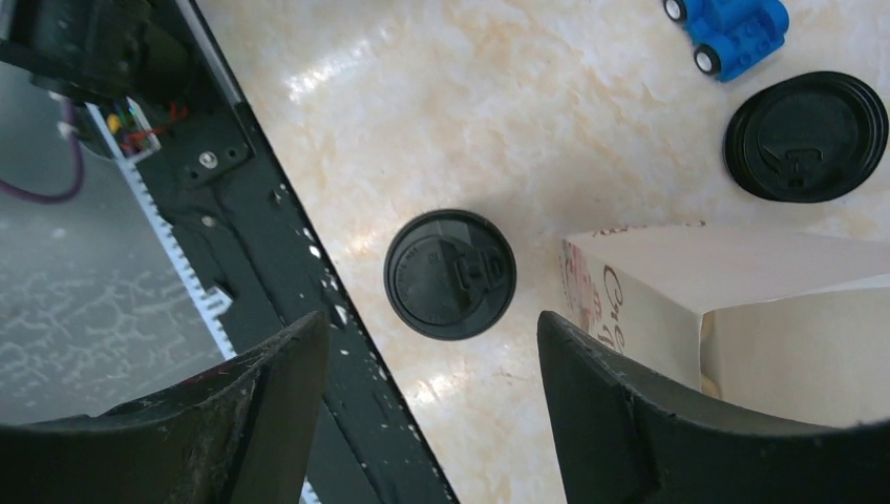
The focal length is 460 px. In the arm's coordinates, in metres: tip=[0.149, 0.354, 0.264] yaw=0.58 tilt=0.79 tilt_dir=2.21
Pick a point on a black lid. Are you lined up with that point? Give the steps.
Black lid: at (449, 257)
Where the gripper would land, going straight down: (448, 269)
Gap right in the image ~ 0.001 m
Gap up in the image ~ 0.007 m
Image right, in the arm's axes = (cos(yaw), sin(yaw)) = (cos(0.58), sin(0.58)) = (0.836, 0.548)
Image up, in the arm's axes = (-sin(yaw), cos(yaw)) = (-0.548, 0.836)
Move = gap right * image right + gap up * image up = 0.001 * (0.836, 0.548) + 0.007 * (-0.548, 0.836) = (-0.003, 0.006) m
Goal = tip + move = (0.149, 0.354) + (-0.003, 0.006) = (0.146, 0.360) m
Distance to move = sqrt((-0.003)**2 + 0.006**2) = 0.007 m
Lined up (within 0.02 m)? 0.007 < 0.02, so yes
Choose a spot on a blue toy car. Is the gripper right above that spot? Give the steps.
Blue toy car: at (737, 28)
Where the gripper would land, going straight down: (448, 269)
Gap right in the image ~ 0.215 m
Gap up in the image ~ 0.178 m
Image right, in the arm's axes = (cos(yaw), sin(yaw)) = (cos(0.58), sin(0.58)) = (0.836, 0.548)
Image up, in the arm's axes = (-sin(yaw), cos(yaw)) = (-0.548, 0.836)
Move = gap right * image right + gap up * image up = 0.215 * (0.836, 0.548) + 0.178 * (-0.548, 0.836) = (0.082, 0.267) m
Goal = tip + move = (0.149, 0.354) + (0.082, 0.267) = (0.231, 0.621) m
Distance to move = sqrt(0.082**2 + 0.267**2) = 0.279 m
Lined up (within 0.02 m)? 0.279 >= 0.02, so no
